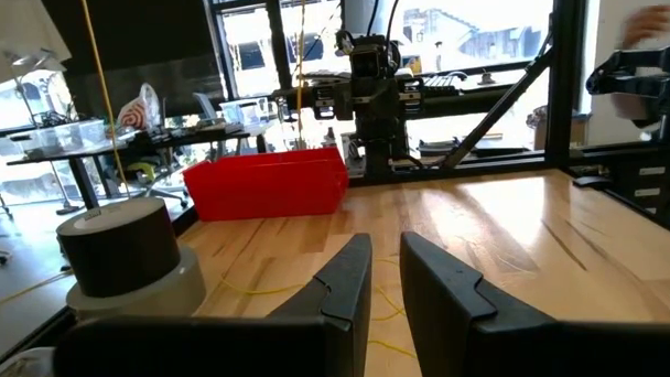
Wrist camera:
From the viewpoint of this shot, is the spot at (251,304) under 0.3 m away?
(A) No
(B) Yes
A
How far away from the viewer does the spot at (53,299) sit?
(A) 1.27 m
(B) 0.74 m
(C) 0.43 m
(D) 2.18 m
D
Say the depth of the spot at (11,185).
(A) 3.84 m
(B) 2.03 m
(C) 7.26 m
A
